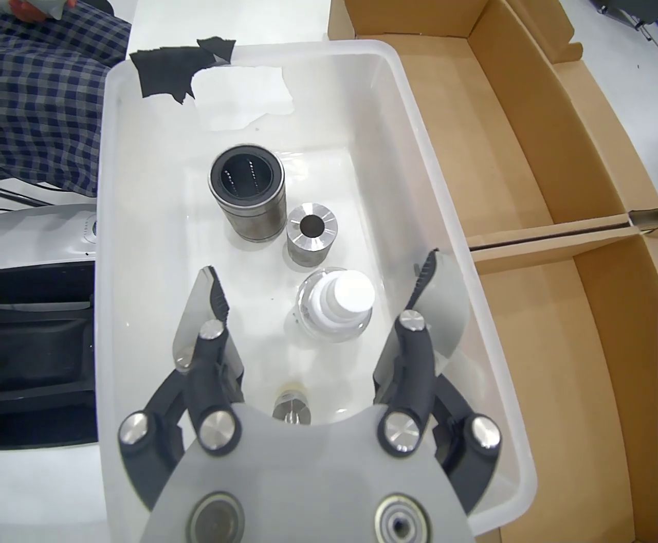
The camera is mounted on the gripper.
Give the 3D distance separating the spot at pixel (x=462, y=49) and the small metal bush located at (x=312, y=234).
359 mm.
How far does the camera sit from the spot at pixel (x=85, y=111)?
310 mm.
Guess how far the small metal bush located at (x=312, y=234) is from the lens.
182 mm.
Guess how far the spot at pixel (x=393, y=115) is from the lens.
173 mm.
